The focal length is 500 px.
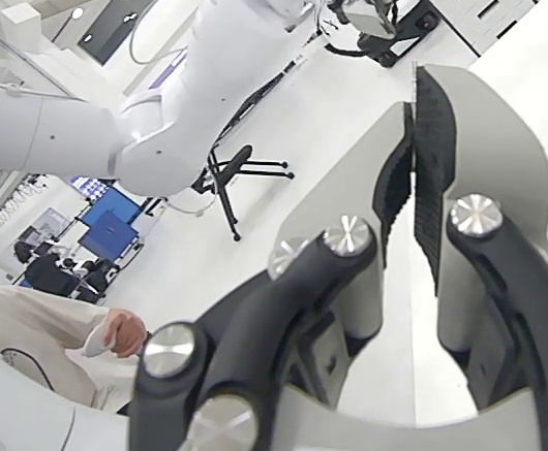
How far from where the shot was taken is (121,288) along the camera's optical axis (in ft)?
18.253

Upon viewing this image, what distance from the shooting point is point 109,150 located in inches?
23.48

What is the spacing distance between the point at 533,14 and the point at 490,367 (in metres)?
0.628

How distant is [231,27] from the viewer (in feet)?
1.591

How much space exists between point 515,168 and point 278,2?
417 millimetres

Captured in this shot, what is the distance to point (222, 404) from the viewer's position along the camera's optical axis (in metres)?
0.071

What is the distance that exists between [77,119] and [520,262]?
1.886 ft

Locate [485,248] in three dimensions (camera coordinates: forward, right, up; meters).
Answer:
(0.080, 0.035, -0.005)

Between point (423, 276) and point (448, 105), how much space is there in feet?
1.240

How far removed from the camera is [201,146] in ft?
1.946

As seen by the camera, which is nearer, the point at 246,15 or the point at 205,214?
the point at 246,15

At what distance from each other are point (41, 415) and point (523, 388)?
16.73 inches

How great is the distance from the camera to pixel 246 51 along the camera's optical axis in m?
0.498

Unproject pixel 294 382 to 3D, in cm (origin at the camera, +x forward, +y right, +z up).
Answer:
(8.2, 0.4, -2.3)

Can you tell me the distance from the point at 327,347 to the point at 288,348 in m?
0.011

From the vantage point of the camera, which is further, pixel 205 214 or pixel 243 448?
pixel 205 214

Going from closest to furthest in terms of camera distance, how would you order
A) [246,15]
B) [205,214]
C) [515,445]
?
1. [515,445]
2. [246,15]
3. [205,214]

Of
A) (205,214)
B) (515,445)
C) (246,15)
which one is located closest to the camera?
(515,445)

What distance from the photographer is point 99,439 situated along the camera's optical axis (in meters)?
0.447

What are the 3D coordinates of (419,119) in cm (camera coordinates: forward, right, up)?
(11.2, 3.4, 2.4)

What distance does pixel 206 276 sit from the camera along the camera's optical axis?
13.236ft

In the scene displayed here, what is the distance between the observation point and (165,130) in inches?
22.69
